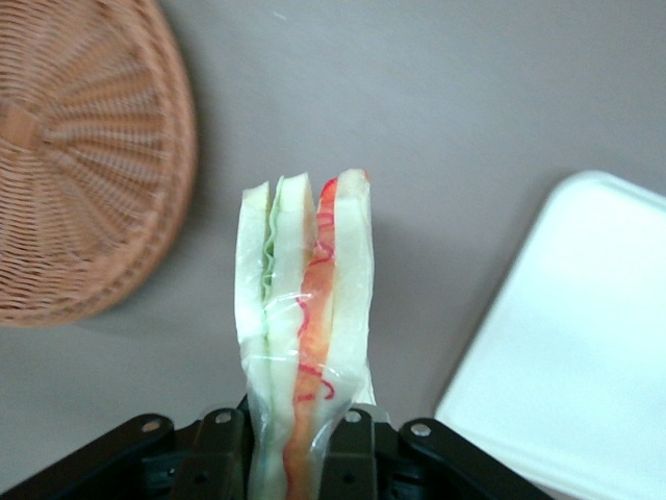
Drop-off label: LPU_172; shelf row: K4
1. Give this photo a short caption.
Wrapped sandwich between a wicker basket and white tray
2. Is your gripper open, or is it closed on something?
It is closed around a sandwich in clear wrapping.
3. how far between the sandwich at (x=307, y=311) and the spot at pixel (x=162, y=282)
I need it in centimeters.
25.7
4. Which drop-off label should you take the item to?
The item should go to the drop-off labelled LPU_172.
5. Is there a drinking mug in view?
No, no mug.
